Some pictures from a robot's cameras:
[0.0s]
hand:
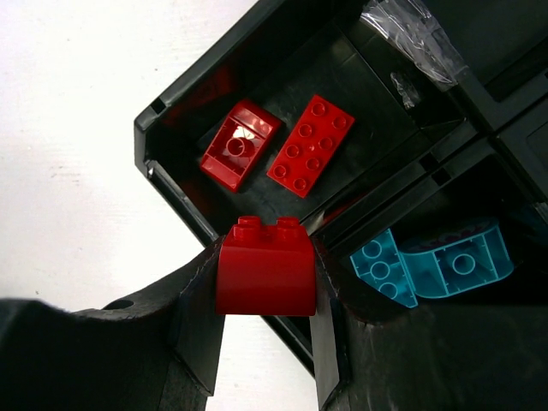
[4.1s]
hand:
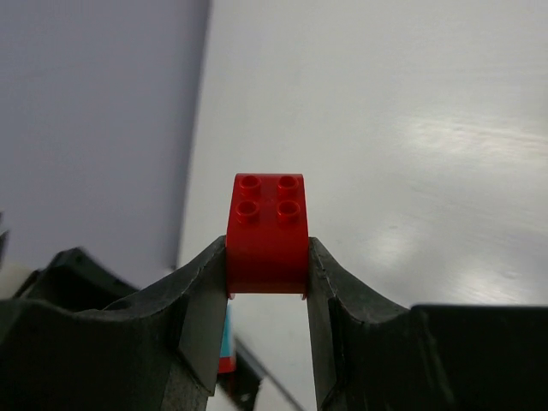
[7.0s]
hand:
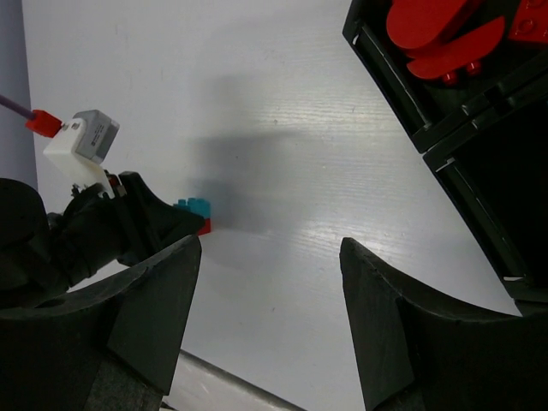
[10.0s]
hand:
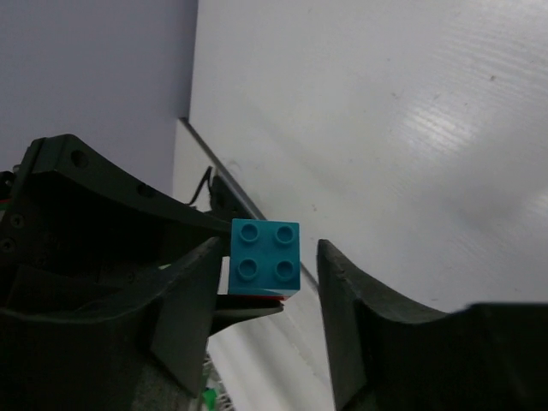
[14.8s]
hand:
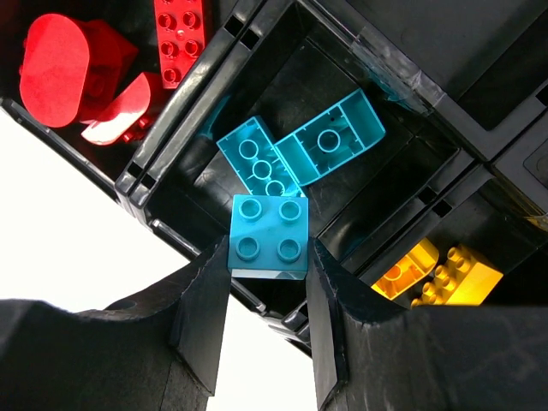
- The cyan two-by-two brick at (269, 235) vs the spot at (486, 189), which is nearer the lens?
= cyan two-by-two brick at (269, 235)
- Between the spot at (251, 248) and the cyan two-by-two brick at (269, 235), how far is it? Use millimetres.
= 9
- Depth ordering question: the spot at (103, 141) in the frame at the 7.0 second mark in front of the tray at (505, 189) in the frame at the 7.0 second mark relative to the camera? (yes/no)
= no
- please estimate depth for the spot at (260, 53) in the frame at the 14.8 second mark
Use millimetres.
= 162
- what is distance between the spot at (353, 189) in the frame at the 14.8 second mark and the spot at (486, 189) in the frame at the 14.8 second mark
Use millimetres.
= 85
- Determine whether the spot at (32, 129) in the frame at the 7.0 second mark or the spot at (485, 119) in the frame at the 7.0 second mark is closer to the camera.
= spot at (485, 119) in the frame at the 7.0 second mark
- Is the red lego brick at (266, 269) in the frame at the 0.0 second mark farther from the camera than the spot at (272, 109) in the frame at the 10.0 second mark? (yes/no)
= no
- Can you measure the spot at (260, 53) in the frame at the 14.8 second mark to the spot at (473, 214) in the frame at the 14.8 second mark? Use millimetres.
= 181
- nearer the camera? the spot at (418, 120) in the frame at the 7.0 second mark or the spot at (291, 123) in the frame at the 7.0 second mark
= spot at (418, 120) in the frame at the 7.0 second mark
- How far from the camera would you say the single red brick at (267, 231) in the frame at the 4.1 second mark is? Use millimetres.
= 133
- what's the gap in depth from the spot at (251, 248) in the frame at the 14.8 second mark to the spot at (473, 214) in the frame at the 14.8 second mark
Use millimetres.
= 95
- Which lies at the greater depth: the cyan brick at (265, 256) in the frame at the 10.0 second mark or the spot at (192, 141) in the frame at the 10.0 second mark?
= spot at (192, 141) in the frame at the 10.0 second mark
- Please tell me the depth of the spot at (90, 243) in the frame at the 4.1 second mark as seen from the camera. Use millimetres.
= 685
